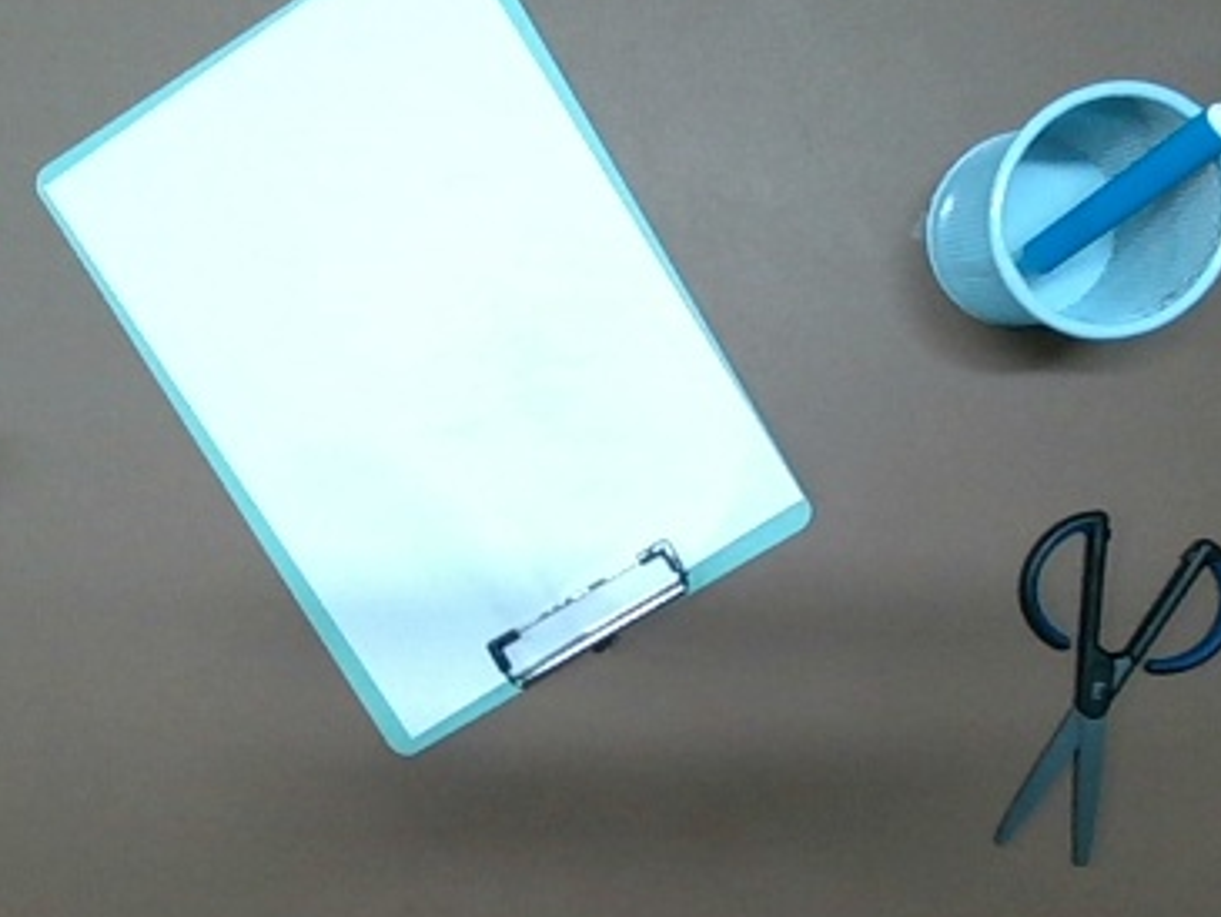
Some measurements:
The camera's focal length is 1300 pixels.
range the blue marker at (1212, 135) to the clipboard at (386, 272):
32.6 cm
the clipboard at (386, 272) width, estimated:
22.1 cm
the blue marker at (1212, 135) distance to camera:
44.0 cm
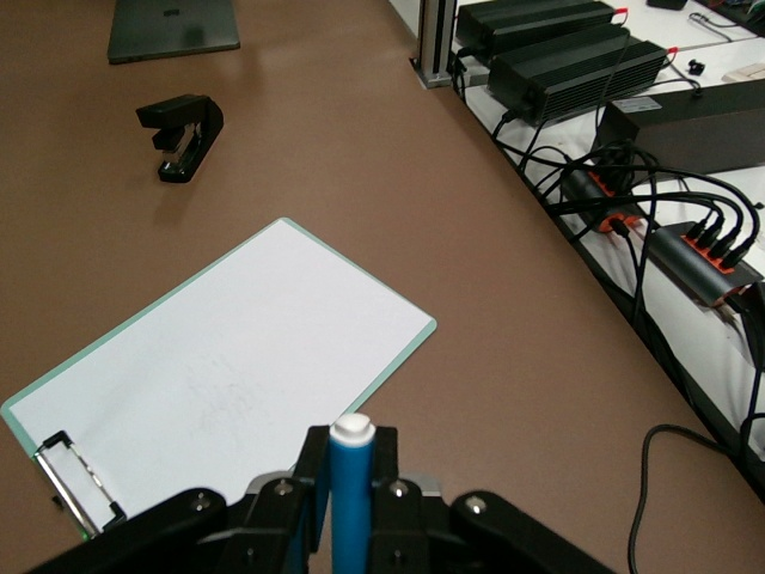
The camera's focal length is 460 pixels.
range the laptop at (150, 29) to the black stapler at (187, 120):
40.8 cm
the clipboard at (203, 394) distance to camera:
38.5 cm
